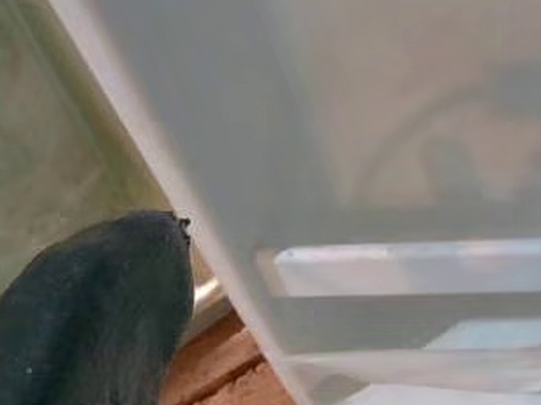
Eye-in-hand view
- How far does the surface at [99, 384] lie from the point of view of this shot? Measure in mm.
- 74 millimeters
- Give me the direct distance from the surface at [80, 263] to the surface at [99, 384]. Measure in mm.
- 13 millimeters
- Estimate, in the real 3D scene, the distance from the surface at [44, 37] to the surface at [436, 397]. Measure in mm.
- 294 millimeters
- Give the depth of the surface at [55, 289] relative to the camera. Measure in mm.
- 75 millimeters
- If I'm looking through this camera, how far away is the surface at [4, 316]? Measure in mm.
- 72 millimeters
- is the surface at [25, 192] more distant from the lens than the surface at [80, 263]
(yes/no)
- Yes
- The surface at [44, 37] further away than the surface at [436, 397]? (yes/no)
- Yes
